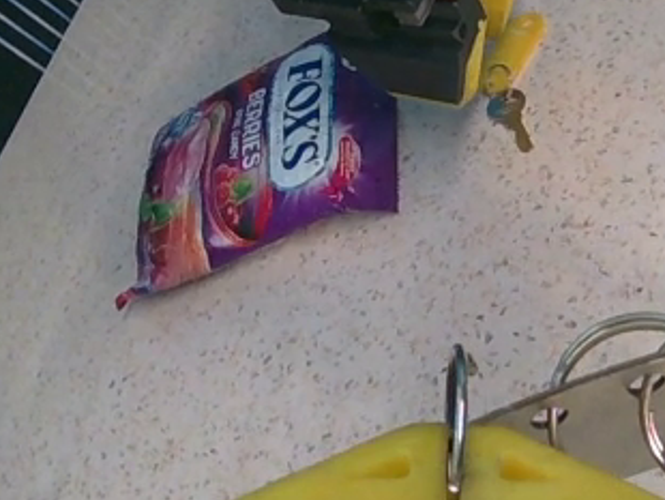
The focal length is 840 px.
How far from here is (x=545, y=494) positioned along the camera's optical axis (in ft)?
0.244

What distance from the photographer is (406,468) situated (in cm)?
8.3

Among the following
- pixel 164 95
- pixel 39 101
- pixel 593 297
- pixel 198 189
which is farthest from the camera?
pixel 39 101

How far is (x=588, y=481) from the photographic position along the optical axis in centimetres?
7.6

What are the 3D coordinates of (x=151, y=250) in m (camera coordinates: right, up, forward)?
(-0.091, 0.001, 0.445)

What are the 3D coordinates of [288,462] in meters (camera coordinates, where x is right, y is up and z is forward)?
(-0.016, -0.085, 0.354)

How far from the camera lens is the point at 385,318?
0.356 metres

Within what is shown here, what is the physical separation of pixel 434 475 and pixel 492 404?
0.233 m

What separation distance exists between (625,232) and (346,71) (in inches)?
7.21

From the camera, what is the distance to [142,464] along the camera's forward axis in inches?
16.11

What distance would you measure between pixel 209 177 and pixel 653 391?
12.74 inches

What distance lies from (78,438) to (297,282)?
0.143 metres

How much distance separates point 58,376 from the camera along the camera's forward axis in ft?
1.599

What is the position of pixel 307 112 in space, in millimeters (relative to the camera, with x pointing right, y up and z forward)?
(-11, 68, 413)

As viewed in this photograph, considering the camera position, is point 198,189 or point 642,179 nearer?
point 642,179

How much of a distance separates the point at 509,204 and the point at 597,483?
0.274 m

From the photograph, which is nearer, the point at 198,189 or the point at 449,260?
the point at 449,260

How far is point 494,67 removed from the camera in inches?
14.83

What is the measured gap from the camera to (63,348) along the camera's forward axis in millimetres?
498

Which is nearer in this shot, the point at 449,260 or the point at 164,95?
the point at 449,260

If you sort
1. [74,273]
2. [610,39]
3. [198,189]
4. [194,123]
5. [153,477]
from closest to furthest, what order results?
[610,39], [153,477], [198,189], [194,123], [74,273]

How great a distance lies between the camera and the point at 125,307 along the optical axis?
1.571 feet

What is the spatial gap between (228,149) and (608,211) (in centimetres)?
20.2
